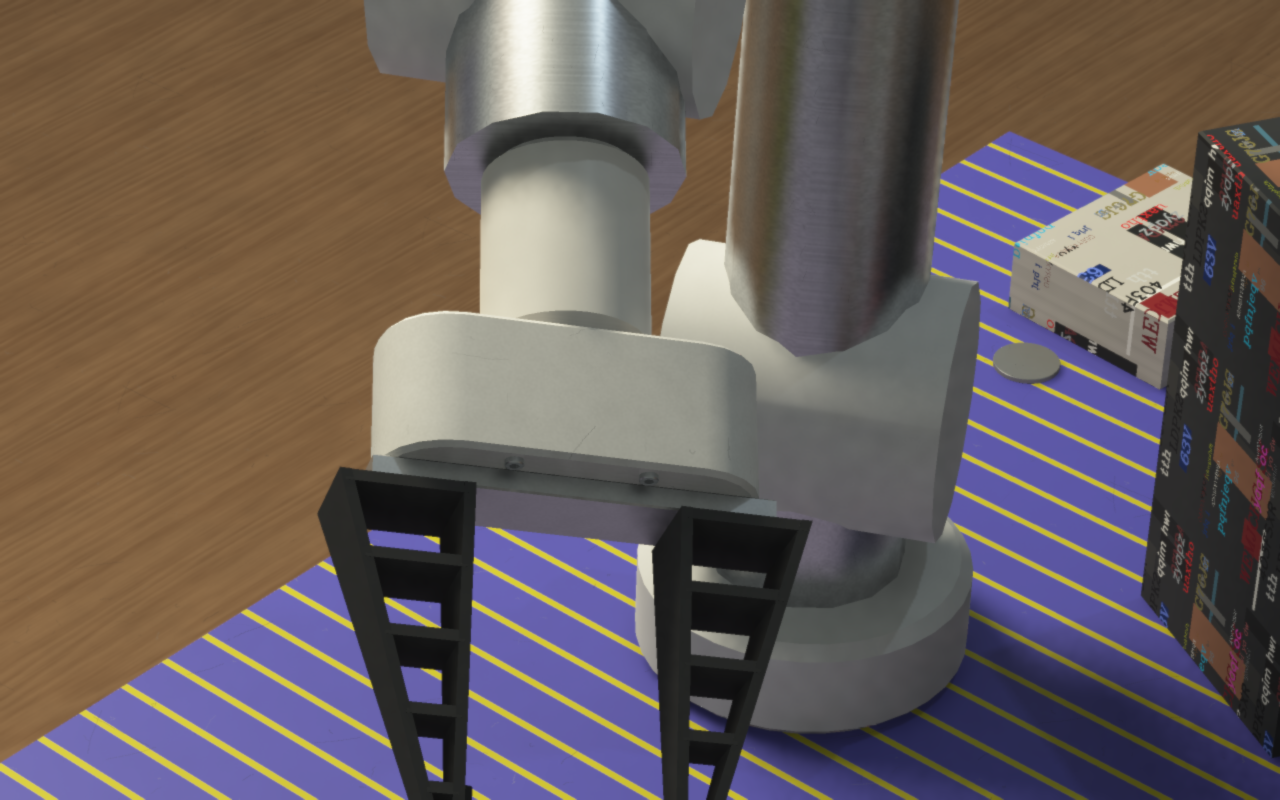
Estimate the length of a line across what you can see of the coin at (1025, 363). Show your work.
Actual size ≈ 2.3 cm
Edge pixels: (993, 363), (1059, 363)
Apparent size = 1059 - 993 = 66 px
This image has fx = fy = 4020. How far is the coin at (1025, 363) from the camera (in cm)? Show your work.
Distance from the camera = focal length · actual size / apparent size = 4020 · 2.3 / 66 = 140.1 cm
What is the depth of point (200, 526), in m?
2.547
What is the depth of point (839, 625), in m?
1.239
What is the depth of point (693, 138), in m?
2.966
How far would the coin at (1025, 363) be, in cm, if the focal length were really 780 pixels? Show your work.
Distance from the camera = focal length · actual size / apparent size = 780 · 2.3 / 66 = 27.2 cm
